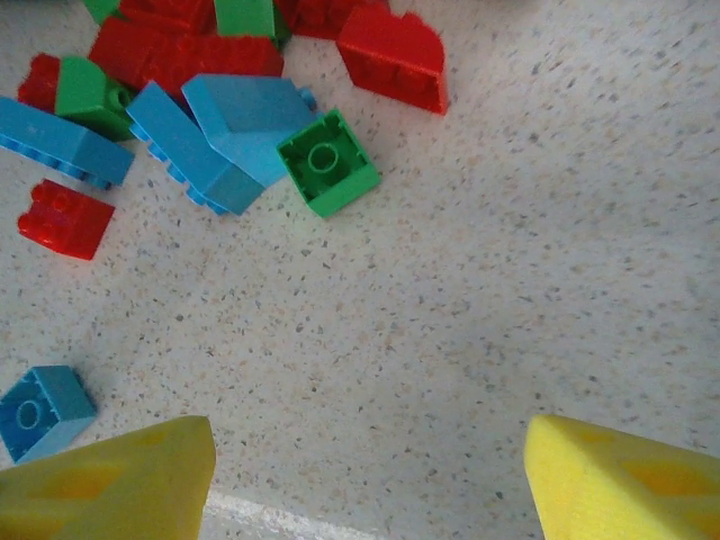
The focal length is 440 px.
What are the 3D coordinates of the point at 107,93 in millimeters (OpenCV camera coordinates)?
(-122, -86, 209)

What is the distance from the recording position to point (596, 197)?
17.5 centimetres

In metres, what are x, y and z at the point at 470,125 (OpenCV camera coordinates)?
(0.048, -0.065, 0.193)

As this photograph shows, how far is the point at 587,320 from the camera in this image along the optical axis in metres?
0.169

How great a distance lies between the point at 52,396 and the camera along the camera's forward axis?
199 millimetres

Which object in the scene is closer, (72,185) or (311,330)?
(311,330)

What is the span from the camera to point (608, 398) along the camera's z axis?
163mm

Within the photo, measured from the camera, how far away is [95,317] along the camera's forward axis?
0.740 feet

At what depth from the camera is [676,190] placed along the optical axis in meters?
0.168

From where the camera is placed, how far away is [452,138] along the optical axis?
19.4cm

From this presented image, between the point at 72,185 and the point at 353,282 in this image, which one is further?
the point at 72,185

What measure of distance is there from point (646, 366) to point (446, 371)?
0.074 meters

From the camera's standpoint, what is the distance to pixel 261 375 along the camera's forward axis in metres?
0.198

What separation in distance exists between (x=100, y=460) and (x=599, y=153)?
0.631ft

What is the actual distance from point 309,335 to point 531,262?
0.099 meters

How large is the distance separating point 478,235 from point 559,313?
1.75 inches

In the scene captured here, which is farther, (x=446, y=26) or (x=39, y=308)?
(x=39, y=308)

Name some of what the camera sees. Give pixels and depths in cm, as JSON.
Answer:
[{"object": "bricks", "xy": [242, 129], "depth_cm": 17.1}, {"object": "bench", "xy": [506, 282], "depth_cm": 17.9}]
